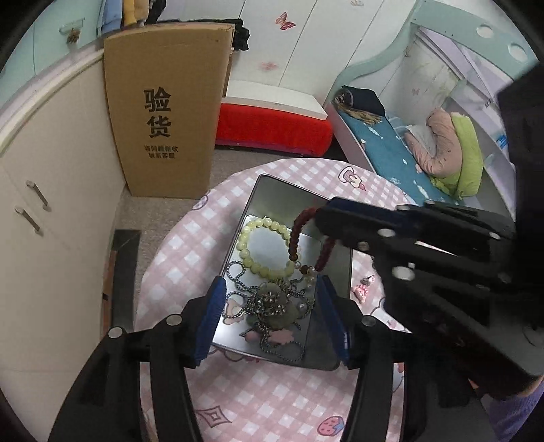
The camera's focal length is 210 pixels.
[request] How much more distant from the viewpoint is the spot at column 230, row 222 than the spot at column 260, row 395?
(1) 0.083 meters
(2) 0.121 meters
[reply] 1
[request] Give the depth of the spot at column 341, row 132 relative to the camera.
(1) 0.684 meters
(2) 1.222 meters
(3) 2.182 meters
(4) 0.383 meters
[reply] 2
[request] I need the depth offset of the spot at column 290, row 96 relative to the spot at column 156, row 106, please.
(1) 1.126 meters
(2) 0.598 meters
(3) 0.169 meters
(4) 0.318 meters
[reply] 2
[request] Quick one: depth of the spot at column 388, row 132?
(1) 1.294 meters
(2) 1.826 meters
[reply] 1
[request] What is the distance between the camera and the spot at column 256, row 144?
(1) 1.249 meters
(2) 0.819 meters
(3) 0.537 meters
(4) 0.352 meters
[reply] 1
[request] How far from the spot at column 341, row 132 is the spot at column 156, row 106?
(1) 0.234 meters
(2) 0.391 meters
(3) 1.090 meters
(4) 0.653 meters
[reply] 3
